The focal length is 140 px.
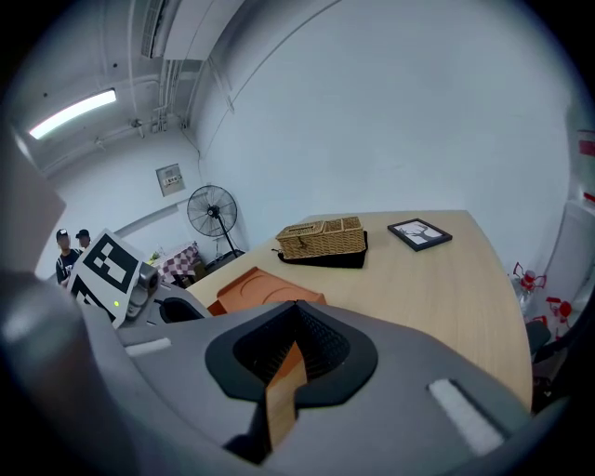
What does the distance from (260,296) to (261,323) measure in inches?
9.73

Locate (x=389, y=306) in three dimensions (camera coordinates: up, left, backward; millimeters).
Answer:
(-146, -185, -237)

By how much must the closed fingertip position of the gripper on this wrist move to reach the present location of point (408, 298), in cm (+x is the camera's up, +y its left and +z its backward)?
(-8.0, -23.6, -12.4)

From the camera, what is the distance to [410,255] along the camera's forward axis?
0.342 m

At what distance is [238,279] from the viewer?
35.8cm

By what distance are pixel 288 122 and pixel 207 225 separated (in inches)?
72.63

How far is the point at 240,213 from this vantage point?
6.448 feet

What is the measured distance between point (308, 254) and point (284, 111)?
1.038 m

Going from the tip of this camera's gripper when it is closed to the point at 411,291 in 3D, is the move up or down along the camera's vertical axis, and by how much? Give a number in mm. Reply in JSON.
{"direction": "down", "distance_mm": 71}

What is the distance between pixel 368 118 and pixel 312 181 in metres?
0.526

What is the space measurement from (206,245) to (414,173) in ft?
10.625

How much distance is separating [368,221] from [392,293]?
0.460 meters

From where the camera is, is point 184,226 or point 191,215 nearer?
point 191,215

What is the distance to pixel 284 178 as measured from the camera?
1.118 metres

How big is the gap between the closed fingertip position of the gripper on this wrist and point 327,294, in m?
0.254

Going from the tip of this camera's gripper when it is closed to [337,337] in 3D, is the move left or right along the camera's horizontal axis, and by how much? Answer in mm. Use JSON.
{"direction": "right", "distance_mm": 26}

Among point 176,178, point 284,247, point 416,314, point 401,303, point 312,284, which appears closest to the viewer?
point 416,314

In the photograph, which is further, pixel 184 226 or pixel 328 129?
pixel 184 226

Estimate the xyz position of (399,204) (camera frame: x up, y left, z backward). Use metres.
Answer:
(0.161, -0.539, -0.641)

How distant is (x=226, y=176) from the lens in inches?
72.00

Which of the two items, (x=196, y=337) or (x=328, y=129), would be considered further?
(x=328, y=129)

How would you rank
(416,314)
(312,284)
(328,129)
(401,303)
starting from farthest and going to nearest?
(328,129) > (312,284) > (401,303) > (416,314)

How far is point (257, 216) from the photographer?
66.04 inches

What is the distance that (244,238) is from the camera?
7.479ft

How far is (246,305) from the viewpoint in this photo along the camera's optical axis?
27.1 cm

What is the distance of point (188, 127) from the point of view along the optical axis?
2064 mm

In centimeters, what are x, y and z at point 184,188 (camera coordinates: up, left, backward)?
(90.6, 221.9, -224.2)
